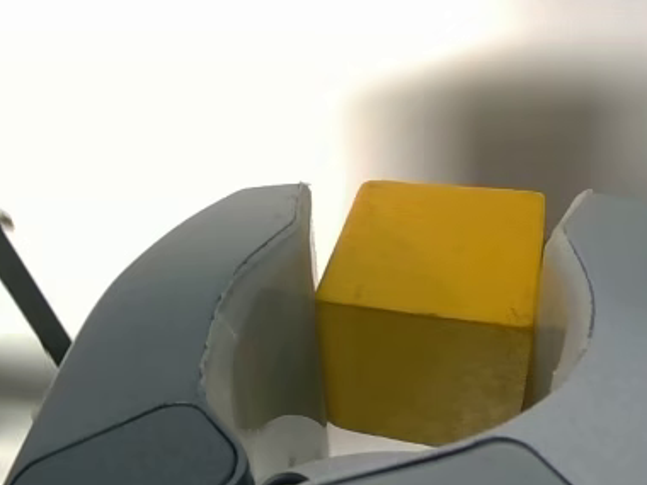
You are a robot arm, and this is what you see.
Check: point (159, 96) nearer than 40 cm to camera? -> yes
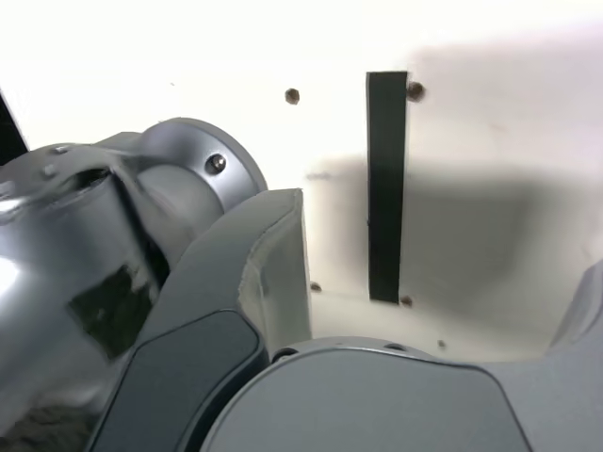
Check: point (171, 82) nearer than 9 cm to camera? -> no
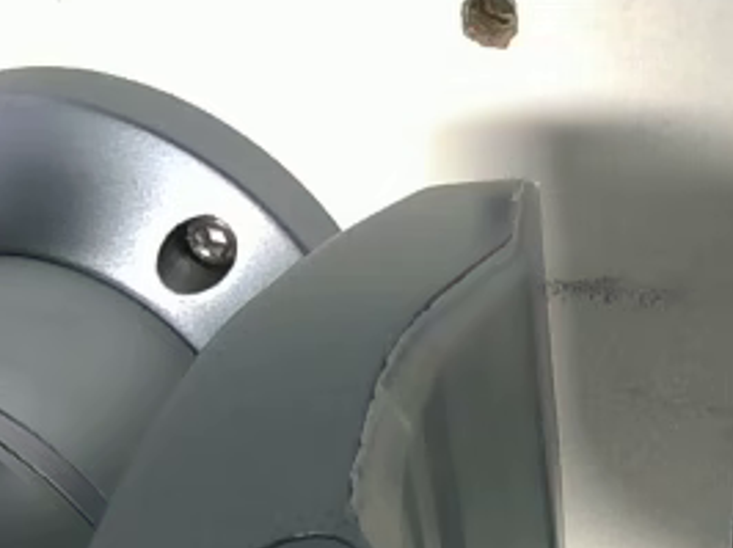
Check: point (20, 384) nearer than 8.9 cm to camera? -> no
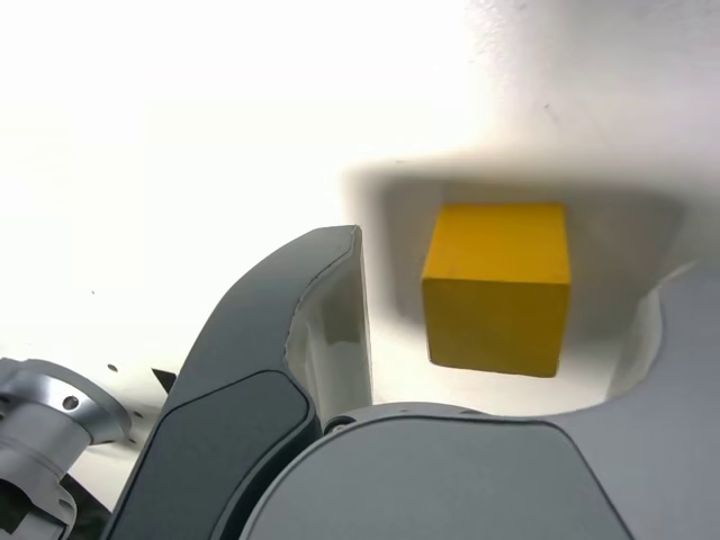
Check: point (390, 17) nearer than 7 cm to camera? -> no
